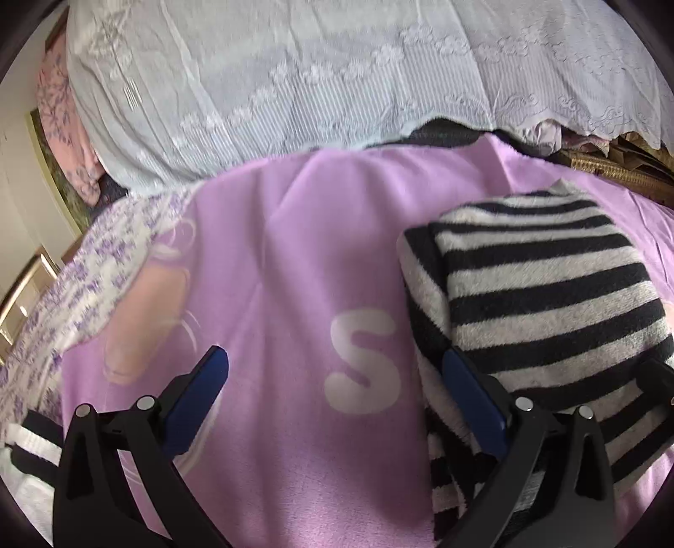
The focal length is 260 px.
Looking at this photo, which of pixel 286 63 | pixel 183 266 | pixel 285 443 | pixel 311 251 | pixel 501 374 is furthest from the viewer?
pixel 286 63

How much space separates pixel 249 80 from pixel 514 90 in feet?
1.503

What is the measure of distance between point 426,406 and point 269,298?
134 mm

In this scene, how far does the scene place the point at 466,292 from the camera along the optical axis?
12.0 centimetres

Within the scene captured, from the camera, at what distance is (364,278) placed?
0.188m

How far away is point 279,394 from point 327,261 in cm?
10.9

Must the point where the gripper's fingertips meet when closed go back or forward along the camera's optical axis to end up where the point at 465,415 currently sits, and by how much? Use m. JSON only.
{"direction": "back", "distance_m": 0.050}

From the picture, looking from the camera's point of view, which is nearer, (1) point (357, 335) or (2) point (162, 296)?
(1) point (357, 335)

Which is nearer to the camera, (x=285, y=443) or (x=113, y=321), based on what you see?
(x=285, y=443)

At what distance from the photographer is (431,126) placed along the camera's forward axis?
370 mm

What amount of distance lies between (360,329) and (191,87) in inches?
20.89

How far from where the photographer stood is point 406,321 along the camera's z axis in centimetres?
15.8

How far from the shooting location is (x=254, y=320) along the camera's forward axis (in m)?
0.182

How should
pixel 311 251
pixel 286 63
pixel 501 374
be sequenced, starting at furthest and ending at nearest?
1. pixel 286 63
2. pixel 311 251
3. pixel 501 374

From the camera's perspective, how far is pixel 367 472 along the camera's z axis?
0.100 meters

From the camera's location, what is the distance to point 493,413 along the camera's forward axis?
0.207 feet

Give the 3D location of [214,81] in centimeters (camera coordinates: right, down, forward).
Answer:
(-22.3, -36.4, 34.0)

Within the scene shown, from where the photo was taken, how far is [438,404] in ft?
0.346

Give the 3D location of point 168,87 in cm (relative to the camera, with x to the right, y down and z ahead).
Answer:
(-33.8, -38.6, 33.8)

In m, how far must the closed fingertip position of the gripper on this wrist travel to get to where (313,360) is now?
0.025

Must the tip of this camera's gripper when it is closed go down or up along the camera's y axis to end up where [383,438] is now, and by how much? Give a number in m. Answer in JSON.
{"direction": "down", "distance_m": 0.047}

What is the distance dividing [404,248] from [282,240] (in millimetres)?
117

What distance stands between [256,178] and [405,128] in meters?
0.262

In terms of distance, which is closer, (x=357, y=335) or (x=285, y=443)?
(x=285, y=443)

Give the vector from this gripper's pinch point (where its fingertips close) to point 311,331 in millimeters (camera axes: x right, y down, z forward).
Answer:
(-15, 0, 32)

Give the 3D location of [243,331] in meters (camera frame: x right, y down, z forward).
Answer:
(-0.066, 0.040, 0.177)

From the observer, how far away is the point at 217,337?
17.6 centimetres
